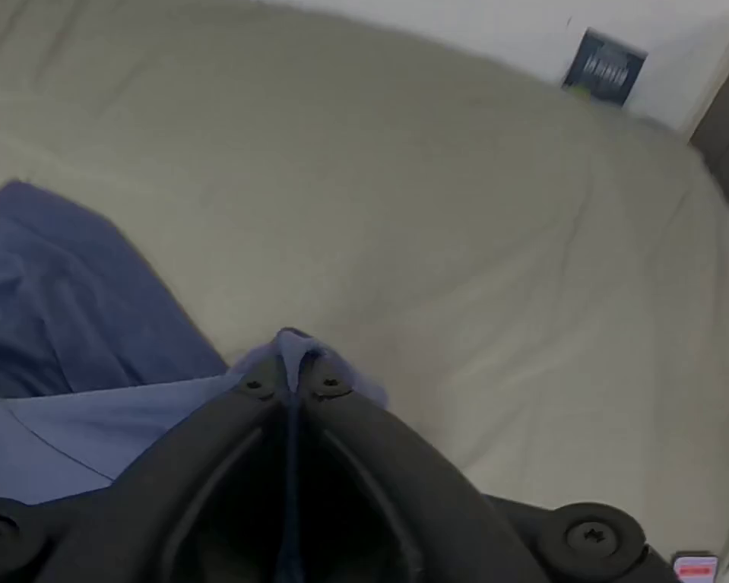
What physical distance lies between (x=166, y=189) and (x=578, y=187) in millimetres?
584

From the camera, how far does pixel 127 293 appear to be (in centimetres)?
37.1

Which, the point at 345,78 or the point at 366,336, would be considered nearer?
the point at 366,336

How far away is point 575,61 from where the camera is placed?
862 mm

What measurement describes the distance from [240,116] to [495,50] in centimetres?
67.7

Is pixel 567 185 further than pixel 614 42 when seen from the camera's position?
No

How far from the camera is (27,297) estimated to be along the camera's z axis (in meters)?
0.329

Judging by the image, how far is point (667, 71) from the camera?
0.816 meters

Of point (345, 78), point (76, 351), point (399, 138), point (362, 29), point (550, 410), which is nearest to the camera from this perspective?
point (76, 351)

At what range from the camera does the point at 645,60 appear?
811 millimetres

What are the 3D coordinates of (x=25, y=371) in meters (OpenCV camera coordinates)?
(-0.288, 0.090, 0.301)

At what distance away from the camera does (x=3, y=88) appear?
1.520 ft

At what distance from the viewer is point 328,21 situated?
0.771 metres

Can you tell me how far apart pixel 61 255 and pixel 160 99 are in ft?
0.973

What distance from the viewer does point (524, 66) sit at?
90.2 centimetres

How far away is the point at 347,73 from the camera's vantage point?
660mm

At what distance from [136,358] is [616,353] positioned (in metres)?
0.504

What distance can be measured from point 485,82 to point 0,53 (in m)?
0.942

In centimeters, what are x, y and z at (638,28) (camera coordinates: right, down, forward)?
(67.4, -54.8, 75.4)

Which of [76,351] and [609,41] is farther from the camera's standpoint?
[609,41]

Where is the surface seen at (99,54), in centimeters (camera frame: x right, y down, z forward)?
(-45.3, -38.7, 55.7)

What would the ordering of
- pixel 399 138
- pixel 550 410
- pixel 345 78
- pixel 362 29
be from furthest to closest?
pixel 362 29
pixel 345 78
pixel 399 138
pixel 550 410

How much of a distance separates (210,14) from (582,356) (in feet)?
2.868
